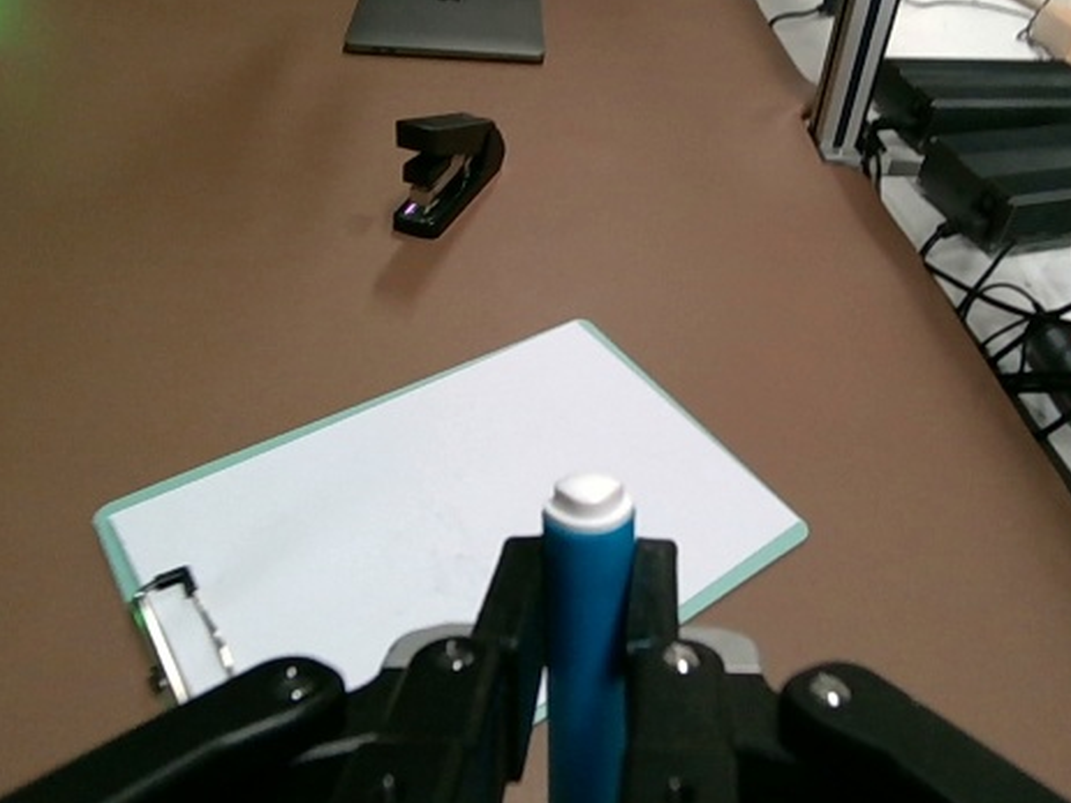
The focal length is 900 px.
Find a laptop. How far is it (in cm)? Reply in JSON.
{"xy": [424, 3], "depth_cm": 105.2}
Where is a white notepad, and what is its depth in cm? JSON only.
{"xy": [352, 533], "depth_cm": 46.0}
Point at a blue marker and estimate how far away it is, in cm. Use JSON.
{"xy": [588, 512], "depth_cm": 14.9}
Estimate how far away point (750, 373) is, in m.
0.60
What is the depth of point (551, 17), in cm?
109.7
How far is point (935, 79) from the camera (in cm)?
94.2
